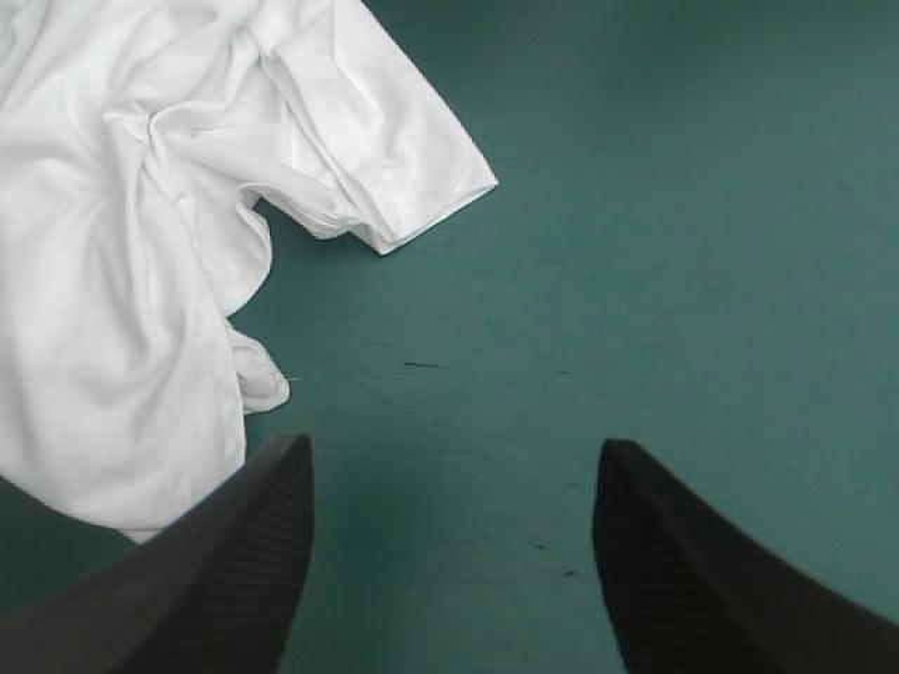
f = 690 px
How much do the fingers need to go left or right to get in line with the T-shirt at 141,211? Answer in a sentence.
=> To line the gripper up with the T-shirt at 141,211, it needs to move 5.8 inches to the left.
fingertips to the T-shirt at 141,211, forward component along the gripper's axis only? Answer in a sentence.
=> The forward distance from the fingertips along the approach axis to the T-shirt at 141,211 is 8.6 inches.
